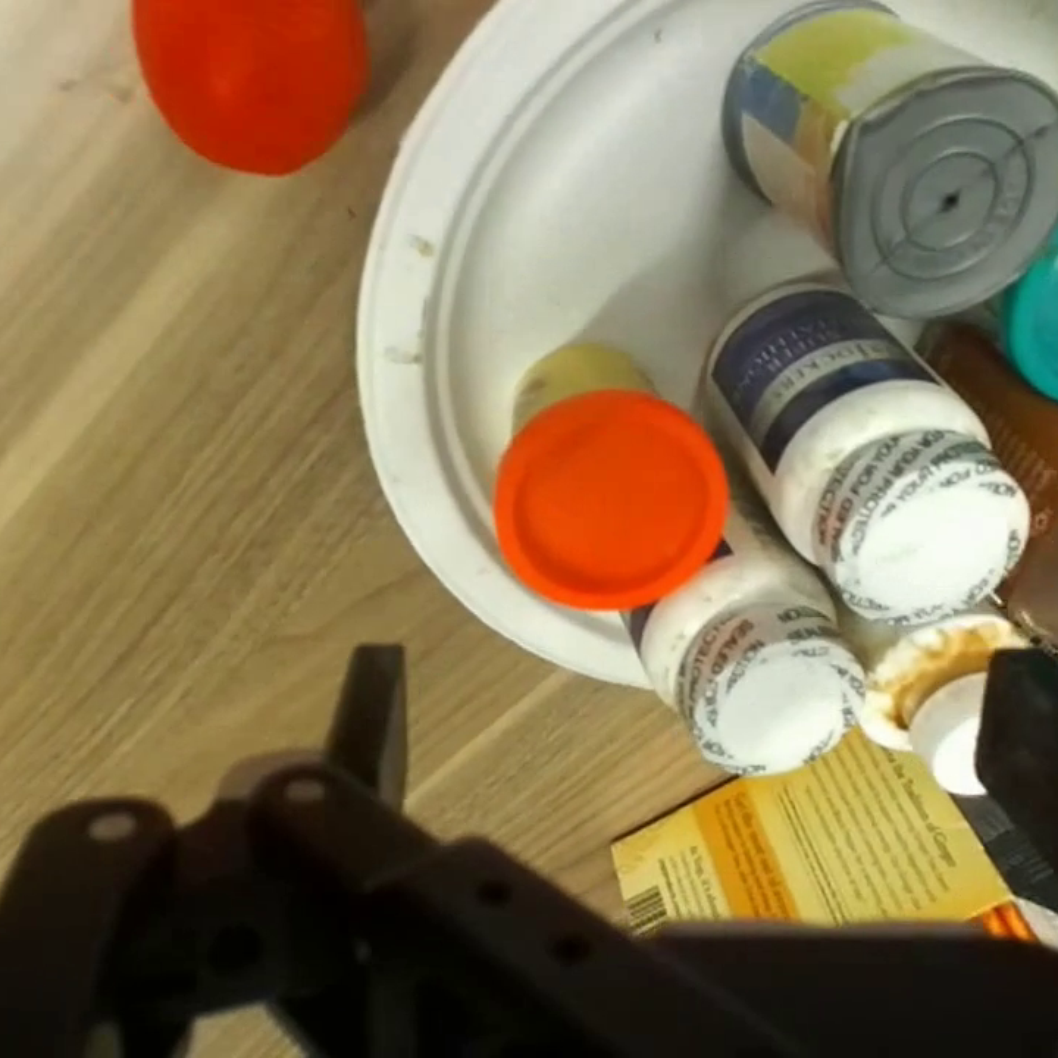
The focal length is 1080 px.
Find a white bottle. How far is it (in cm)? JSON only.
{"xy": [858, 438], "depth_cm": 20.9}
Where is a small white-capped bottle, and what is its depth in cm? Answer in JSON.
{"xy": [930, 659], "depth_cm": 22.8}
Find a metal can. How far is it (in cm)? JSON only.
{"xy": [897, 141], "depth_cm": 18.7}
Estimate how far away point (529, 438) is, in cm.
21.7
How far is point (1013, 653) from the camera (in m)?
0.153
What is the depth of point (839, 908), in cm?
31.8
